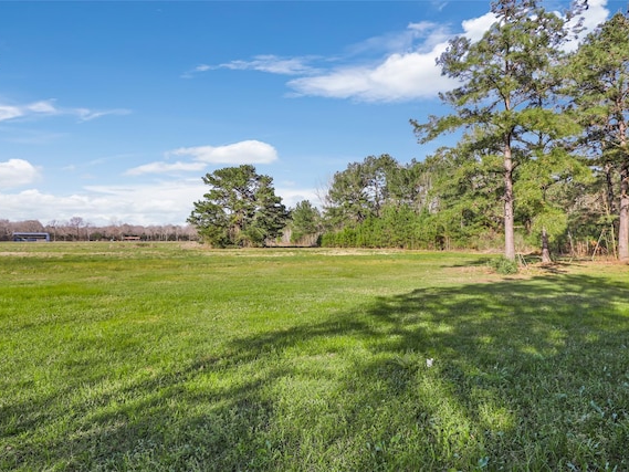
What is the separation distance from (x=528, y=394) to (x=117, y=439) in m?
3.31

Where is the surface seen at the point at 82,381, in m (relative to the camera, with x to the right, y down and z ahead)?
(-2.29, 1.44, 3.66)

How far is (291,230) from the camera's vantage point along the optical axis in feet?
220

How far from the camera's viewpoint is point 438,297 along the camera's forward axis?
29.7 feet

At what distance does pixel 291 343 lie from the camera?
4965 mm

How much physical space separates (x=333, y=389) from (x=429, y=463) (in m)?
1.23

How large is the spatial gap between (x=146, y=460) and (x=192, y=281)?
1140cm

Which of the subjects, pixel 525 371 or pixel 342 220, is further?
pixel 342 220

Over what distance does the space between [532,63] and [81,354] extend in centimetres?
1849

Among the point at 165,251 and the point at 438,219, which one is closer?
the point at 438,219

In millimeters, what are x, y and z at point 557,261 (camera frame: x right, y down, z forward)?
(13907, 1458, 20777)

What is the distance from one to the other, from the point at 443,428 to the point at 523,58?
57.1 feet

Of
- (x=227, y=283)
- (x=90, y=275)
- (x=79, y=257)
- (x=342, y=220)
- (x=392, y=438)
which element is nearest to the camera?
(x=392, y=438)

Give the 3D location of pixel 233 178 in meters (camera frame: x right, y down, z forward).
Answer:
(-11.69, -8.33, 53.39)

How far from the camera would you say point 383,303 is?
8.24 metres

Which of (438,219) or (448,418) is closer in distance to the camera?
(448,418)

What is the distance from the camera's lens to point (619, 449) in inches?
93.5

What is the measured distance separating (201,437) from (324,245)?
5549 cm

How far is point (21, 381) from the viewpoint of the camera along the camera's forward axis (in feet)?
12.0

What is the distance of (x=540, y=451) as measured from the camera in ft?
7.73

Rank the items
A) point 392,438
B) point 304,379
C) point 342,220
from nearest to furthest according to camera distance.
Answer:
point 392,438
point 304,379
point 342,220

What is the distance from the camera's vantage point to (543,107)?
1709cm

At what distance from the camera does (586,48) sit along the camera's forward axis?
16999 millimetres
